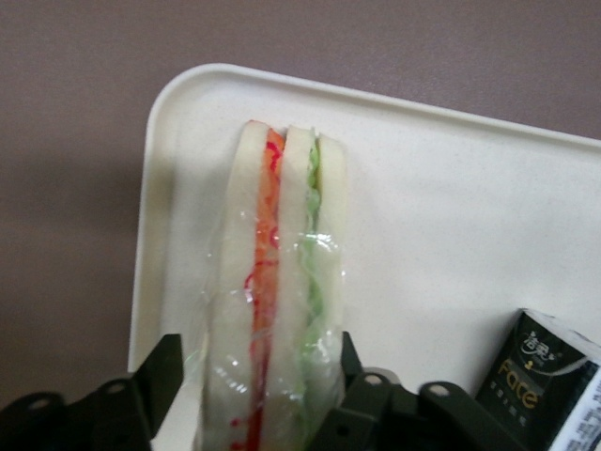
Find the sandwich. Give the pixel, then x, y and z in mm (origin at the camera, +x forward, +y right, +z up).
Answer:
(277,282), at (124, -9, -18)

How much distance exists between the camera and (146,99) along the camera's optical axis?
0.177 m

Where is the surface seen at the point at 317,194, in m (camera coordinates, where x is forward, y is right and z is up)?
(0.144, 0.006, 0.014)

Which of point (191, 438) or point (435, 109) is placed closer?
point (435, 109)

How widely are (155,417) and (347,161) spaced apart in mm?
138

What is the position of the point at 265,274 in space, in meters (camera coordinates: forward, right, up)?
(0.124, -0.013, -0.015)

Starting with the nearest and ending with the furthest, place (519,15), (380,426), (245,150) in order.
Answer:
1. (380,426)
2. (245,150)
3. (519,15)

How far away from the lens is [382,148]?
0.184 meters

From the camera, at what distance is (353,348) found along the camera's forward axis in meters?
0.141

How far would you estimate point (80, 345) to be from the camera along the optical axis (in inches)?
7.96

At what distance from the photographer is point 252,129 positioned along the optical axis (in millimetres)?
165

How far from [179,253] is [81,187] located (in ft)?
0.195

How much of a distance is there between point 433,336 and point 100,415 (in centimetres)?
17.0

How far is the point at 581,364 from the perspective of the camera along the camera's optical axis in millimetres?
160

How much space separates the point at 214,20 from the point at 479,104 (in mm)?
137

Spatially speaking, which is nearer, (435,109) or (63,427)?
(63,427)

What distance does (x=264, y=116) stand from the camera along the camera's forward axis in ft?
0.586

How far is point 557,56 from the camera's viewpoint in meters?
0.180
